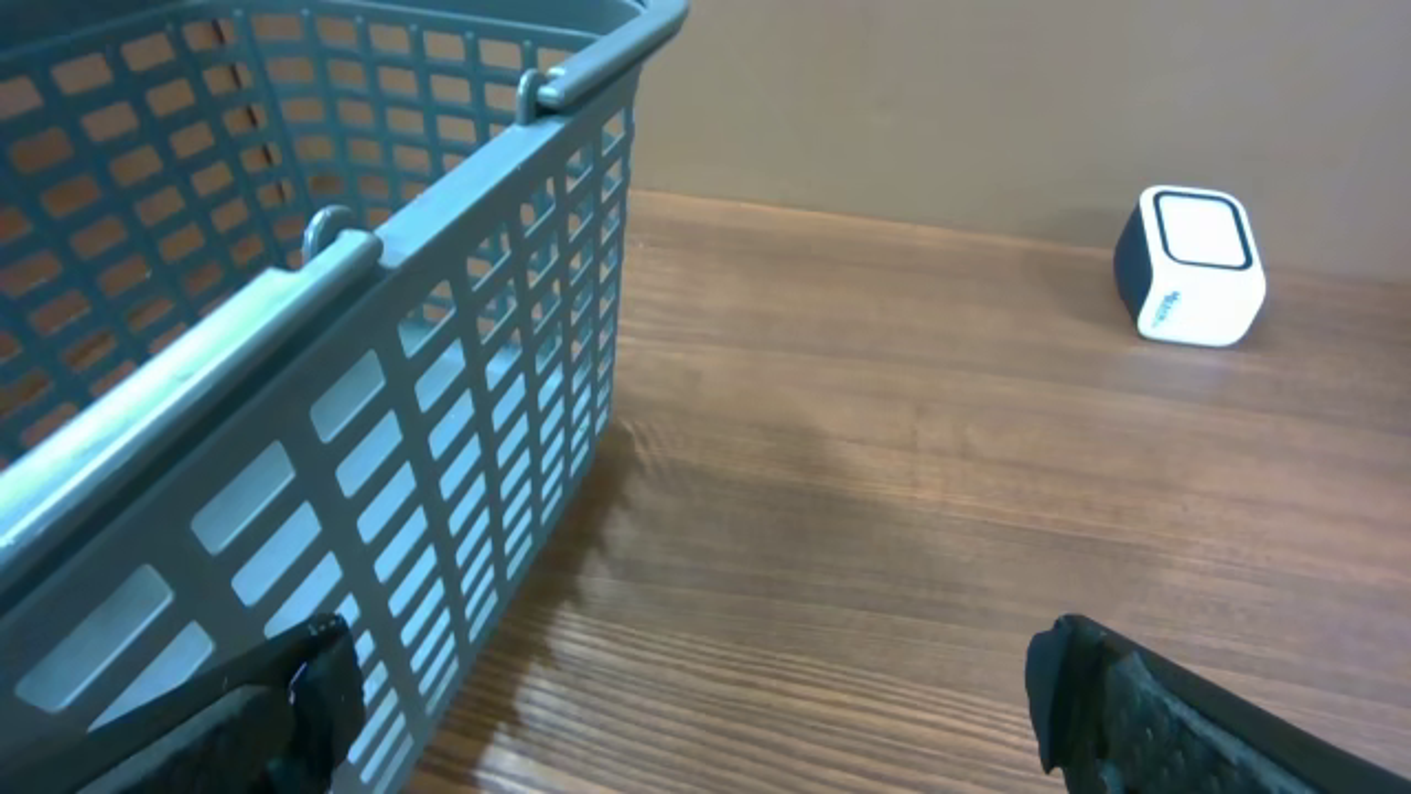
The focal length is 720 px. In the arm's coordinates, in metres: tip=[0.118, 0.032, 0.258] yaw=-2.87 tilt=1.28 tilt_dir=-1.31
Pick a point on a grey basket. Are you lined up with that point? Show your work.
Grey basket: at (320, 462)
Going straight down, the gripper lands: below the picture
Error right in the picture ≈ -0.097 m
Error up in the picture ≈ 0.075 m
Picture right, in the arm's axes = (cos(yaw), sin(yaw)) = (cos(-2.87), sin(-2.87)) = (-0.963, -0.268)
Picture up, in the arm's axes = (-sin(yaw), cos(yaw)) = (0.268, -0.963)
Move = error right × picture right + error up × picture up = -0.097 × (-0.963, -0.268) + 0.075 × (0.268, -0.963) = (0.114, -0.046) m
Goal = tip + move = (0.118, 0.032) + (0.114, -0.046) = (0.232, -0.014) m
Length of the move = √(0.114² + (-0.046)²) = 0.123 m
Lined up (within 0.02 m)? 0.123 ≥ 0.02, so no
